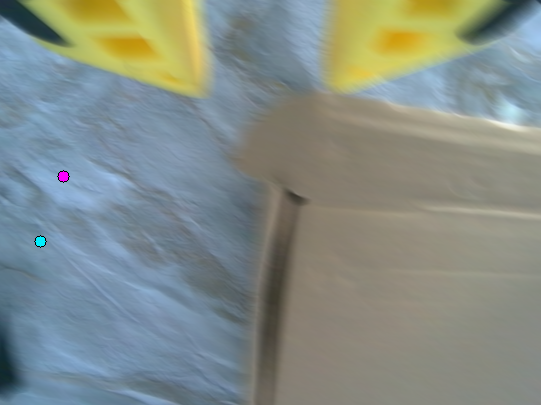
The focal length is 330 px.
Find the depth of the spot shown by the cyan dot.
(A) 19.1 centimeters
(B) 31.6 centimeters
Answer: A
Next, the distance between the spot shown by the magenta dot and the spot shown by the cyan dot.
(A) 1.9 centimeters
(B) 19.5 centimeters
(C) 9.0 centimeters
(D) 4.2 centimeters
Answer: D
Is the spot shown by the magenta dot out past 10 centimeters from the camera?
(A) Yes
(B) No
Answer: A
